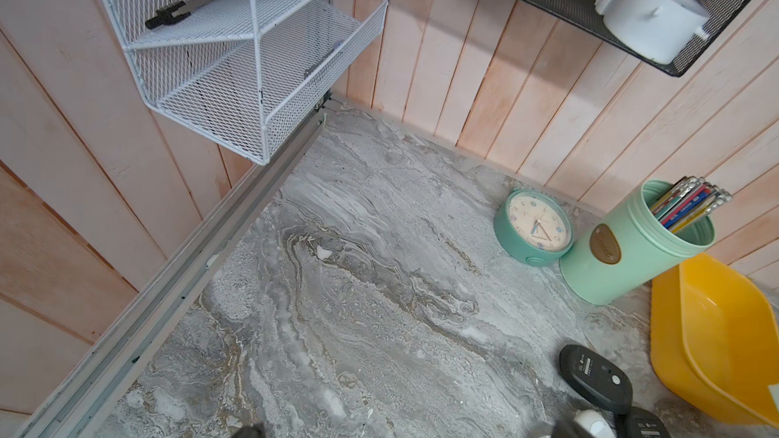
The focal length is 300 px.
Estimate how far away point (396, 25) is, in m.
0.490
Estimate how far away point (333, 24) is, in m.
0.440
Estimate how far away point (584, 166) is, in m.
0.565
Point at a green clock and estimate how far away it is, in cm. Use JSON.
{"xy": [531, 221], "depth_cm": 48.0}
